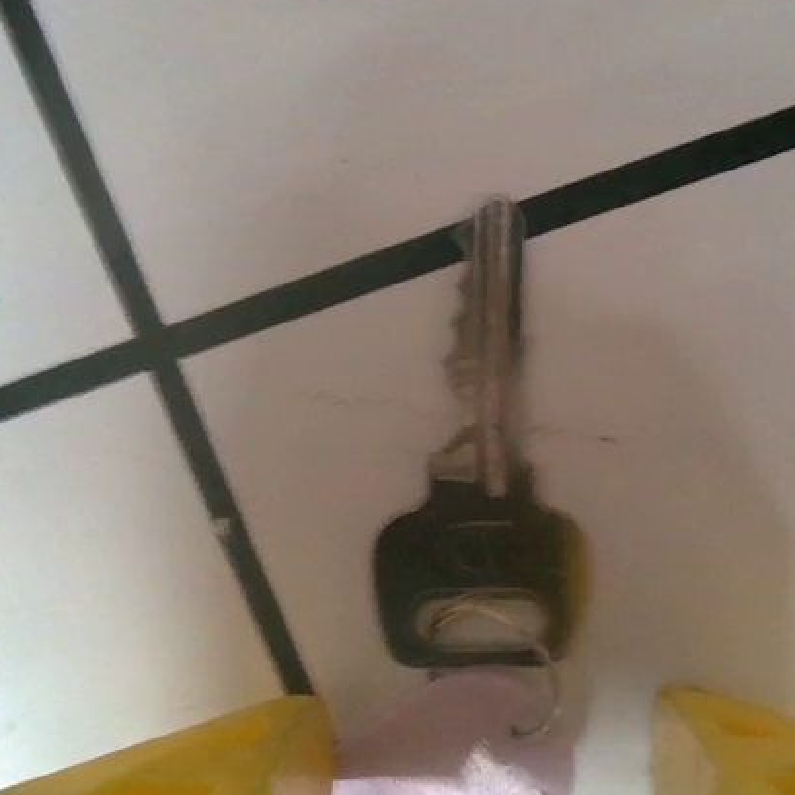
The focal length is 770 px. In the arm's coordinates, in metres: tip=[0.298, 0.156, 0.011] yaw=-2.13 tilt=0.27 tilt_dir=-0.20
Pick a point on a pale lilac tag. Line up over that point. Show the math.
Pale lilac tag: pixel (445, 778)
Going straight down, the gripper lands at: (491, 723)
Error right in the picture: about -0.006 m
Error up in the picture: about -0.008 m
Picture right, in the arm's axes = (cos(yaw), sin(yaw)) = (cos(-2.13), sin(-2.13)) = (-0.531, -0.848)
Picture up, in the arm's axes = (-sin(yaw), cos(yaw)) = (0.848, -0.531)
Move = error right * picture right + error up * picture up = -0.006 * (-0.531, -0.848) + (-0.008) * (0.848, -0.531) = (-0.004, 0.009) m
Target = tip + move = (0.298, 0.156) + (-0.004, 0.009) = (0.294, 0.165) m
Distance to move = sqrt((-0.004)^2 + 0.009^2) = 0.010 m
Lined up to begin with (within 0.02 m)? 0.010 < 0.02, so yes
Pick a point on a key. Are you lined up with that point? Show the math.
Key: pixel (488, 558)
Going straight down, the gripper lands at: (491, 723)
Error right in the picture: about 0.000 m
Error up in the picture: about 0.021 m
Picture right, in the arm's axes = (cos(yaw), sin(yaw)) = (cos(-2.13), sin(-2.13)) = (-0.531, -0.848)
Picture up, in the arm's axes = (-sin(yaw), cos(yaw)) = (0.848, -0.531)
Move = error right * picture right + error up * picture up = 0.000 * (-0.531, -0.848) + 0.021 * (0.848, -0.531) = (0.018, -0.011) m
Target = tip + move = (0.298, 0.156) + (0.018, -0.011) = (0.316, 0.145) m
Distance to move = sqrt(0.018^2 + (-0.011)^2) = 0.021 m
Lined up (within 0.02 m)? 0.021 >= 0.02, so no
